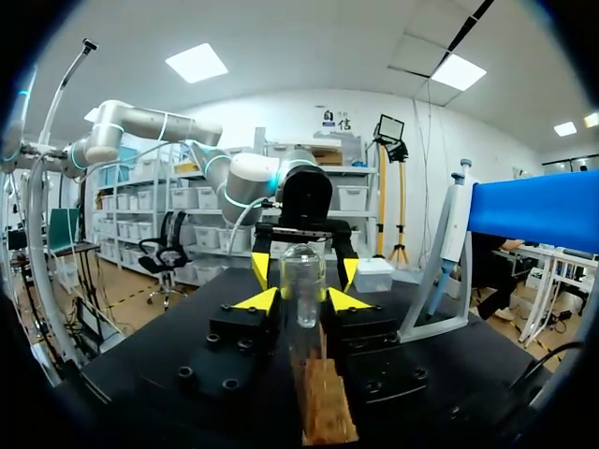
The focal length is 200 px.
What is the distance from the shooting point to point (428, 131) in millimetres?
2182

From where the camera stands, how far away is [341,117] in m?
2.272

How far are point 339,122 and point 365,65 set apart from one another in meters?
0.843

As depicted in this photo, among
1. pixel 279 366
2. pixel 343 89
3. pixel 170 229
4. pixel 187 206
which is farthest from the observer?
pixel 343 89

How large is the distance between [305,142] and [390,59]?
1.424m

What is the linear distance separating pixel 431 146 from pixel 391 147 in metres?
0.921

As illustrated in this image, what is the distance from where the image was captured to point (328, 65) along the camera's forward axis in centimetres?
177.5

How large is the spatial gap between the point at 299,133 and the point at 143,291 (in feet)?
9.042

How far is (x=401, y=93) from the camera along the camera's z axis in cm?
210.7

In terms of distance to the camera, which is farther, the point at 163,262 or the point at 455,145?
the point at 455,145

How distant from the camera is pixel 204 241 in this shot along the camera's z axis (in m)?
1.911

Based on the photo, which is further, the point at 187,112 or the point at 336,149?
the point at 187,112

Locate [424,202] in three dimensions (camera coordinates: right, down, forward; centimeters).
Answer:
(156.1, -20.8, 220.6)

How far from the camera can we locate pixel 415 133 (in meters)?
2.200

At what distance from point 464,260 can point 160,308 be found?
2216 mm

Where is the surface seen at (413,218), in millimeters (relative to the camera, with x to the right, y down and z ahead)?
(1386, -3, 2227)

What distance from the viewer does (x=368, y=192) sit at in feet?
6.879

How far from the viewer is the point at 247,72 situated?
1868 millimetres

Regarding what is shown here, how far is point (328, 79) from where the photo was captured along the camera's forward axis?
80.67 inches

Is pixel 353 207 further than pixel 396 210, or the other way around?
pixel 396 210

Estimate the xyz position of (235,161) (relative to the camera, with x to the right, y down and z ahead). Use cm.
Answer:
(-13.8, -11.6, 37.2)

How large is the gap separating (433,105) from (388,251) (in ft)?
7.679

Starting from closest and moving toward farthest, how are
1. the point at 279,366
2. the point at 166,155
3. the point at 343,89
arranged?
the point at 279,366
the point at 166,155
the point at 343,89
